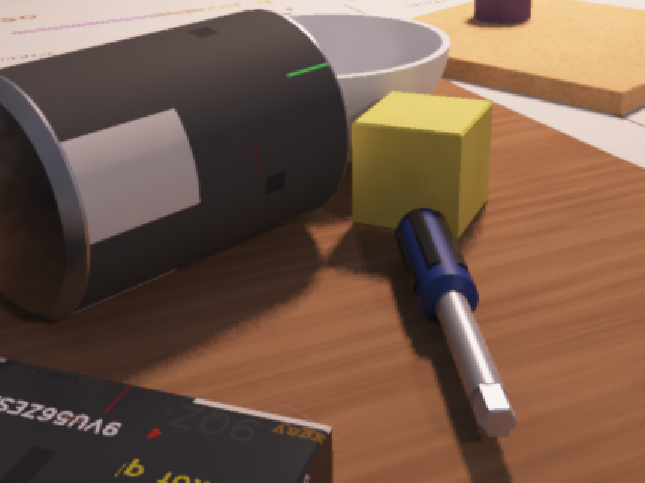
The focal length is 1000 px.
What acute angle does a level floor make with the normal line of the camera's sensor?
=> about 25°
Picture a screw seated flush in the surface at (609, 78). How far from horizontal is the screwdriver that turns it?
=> about 90°
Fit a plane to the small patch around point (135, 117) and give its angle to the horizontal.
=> about 49°
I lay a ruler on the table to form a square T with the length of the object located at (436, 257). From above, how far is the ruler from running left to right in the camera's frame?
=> about 4°
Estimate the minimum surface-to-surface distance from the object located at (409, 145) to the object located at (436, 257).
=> about 1.0 centimetres
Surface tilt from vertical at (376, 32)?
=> about 13°
